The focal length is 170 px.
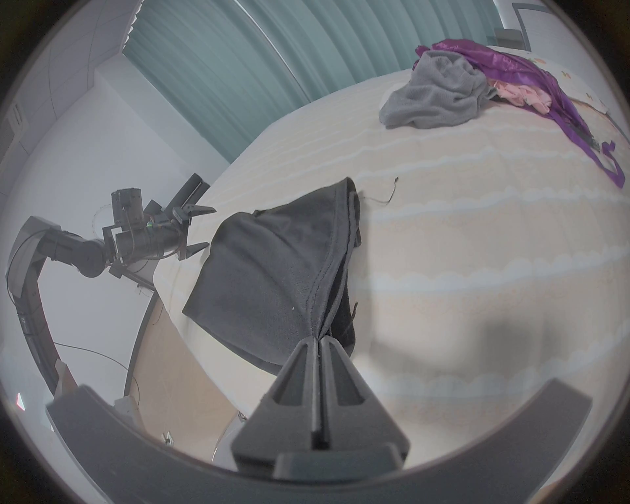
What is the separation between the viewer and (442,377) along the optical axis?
7.9 centimetres

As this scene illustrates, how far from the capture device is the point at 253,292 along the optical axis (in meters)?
0.19

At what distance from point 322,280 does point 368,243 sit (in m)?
0.06

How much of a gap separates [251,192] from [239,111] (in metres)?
1.85

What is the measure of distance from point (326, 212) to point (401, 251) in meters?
0.09

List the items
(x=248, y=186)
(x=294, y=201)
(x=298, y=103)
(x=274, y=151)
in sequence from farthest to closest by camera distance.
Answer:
(x=298, y=103) → (x=274, y=151) → (x=248, y=186) → (x=294, y=201)

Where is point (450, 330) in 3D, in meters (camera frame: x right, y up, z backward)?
(0.093, -0.054, -0.092)

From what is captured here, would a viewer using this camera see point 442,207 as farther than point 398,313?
Yes

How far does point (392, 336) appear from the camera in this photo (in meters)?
0.11

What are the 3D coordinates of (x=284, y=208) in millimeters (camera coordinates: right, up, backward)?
(-43, 64, -240)

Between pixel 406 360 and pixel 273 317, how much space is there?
0.12 meters

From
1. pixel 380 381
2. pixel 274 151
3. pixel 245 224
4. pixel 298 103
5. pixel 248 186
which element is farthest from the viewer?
pixel 298 103

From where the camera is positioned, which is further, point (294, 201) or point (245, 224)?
point (245, 224)

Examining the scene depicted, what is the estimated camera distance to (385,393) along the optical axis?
9.1 cm

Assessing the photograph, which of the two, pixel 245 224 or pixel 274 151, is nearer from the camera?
pixel 245 224

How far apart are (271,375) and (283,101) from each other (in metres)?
1.92

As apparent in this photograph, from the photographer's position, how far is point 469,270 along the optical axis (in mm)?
103

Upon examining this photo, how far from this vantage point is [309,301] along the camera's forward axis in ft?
0.46

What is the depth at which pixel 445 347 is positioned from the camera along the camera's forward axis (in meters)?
0.09

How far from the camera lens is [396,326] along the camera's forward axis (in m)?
0.11

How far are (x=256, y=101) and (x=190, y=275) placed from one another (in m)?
1.86

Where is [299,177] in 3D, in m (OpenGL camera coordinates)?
(-0.030, 0.147, -0.318)

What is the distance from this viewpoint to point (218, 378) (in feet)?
0.55
